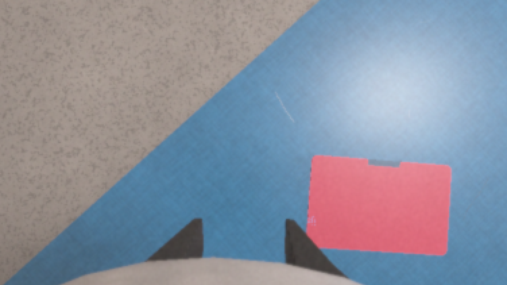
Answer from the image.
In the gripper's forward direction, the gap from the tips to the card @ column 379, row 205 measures 0.091 m.
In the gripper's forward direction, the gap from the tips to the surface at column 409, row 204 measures 0.093 m.
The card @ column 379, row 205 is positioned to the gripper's right.
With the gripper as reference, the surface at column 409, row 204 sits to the right.
